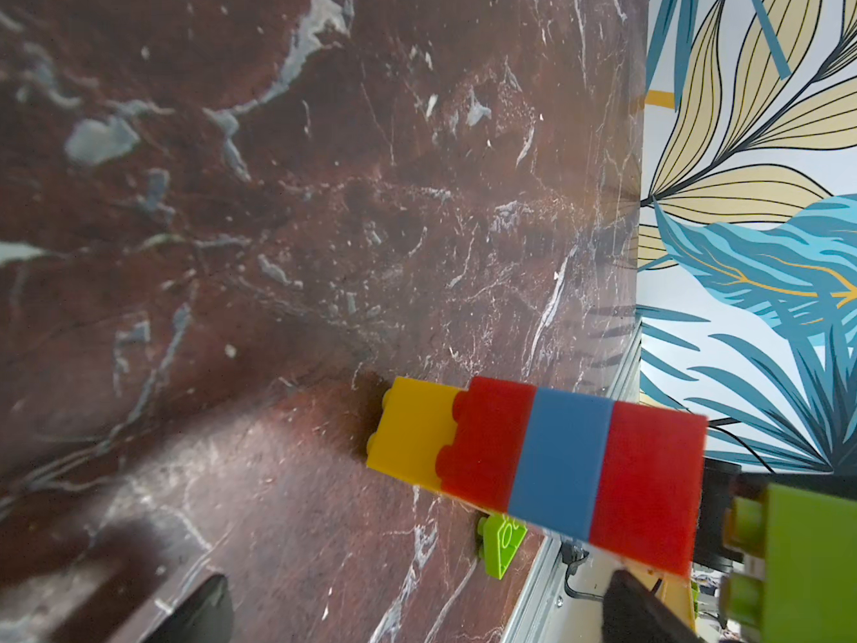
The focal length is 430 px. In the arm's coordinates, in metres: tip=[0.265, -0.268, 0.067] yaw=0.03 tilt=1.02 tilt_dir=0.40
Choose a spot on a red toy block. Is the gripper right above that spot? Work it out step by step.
Red toy block: at (645, 521)
Where the gripper would land: (267, 517)
Gap right in the image: about 0.025 m
Gap up in the image: about 0.016 m
Image right, in the arm's axes = (cos(yaw), sin(yaw)) = (cos(0.03), sin(0.03)) = (1.000, 0.030)
Image up, in the arm's axes = (-sin(yaw), cos(yaw)) = (-0.030, 1.000)
Move = gap right * image right + gap up * image up = 0.025 * (1.000, 0.030) + 0.016 * (-0.030, 1.000) = (0.025, 0.017) m
Goal = tip + move = (0.265, -0.268) + (0.025, 0.017) = (0.290, -0.251) m
Length of the move = sqrt(0.025^2 + 0.017^2) = 0.030 m
Lined up (within 0.02 m)? 0.030 >= 0.02, so no
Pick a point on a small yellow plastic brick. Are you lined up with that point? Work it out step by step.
Small yellow plastic brick: at (417, 427)
Where the gripper would land: (267, 517)
Gap right in the image: about 0.038 m
Gap up in the image: about 0.020 m
Image right, in the arm's axes = (cos(yaw), sin(yaw)) = (cos(0.03), sin(0.03)) = (1.000, 0.030)
Image up, in the arm's axes = (-sin(yaw), cos(yaw)) = (-0.030, 1.000)
Move = gap right * image right + gap up * image up = 0.038 * (1.000, 0.030) + 0.020 * (-0.030, 1.000) = (0.037, 0.021) m
Goal = tip + move = (0.265, -0.268) + (0.037, 0.021) = (0.302, -0.247) m
Length of the move = sqrt(0.037^2 + 0.021^2) = 0.043 m
Lined up (within 0.02 m)? 0.043 >= 0.02, so no
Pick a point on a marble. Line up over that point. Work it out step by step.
Marble: at (185, 196)
Where the gripper would land: (267, 517)
Gap right in the image: about -0.017 m
Gap up in the image: about 0.081 m
Image right, in the arm's axes = (cos(yaw), sin(yaw)) = (cos(0.03), sin(0.03)) = (1.000, 0.030)
Image up, in the arm's axes = (-sin(yaw), cos(yaw)) = (-0.030, 1.000)
Move = gap right * image right + gap up * image up = -0.017 * (1.000, 0.030) + 0.081 * (-0.030, 1.000) = (-0.019, 0.080) m
Goal = tip + move = (0.265, -0.268) + (-0.019, 0.080) = (0.246, -0.188) m
Length of the move = sqrt((-0.019)^2 + 0.080^2) = 0.082 m
Lined up before moving (within 0.02 m)? 0.082 >= 0.02, so no
